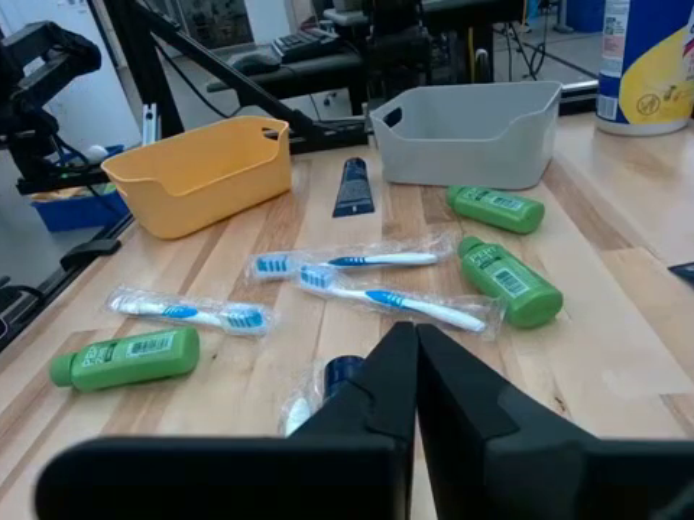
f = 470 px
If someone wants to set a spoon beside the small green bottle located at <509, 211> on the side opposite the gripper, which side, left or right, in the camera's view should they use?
Right.
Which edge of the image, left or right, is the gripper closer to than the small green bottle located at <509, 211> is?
Left.
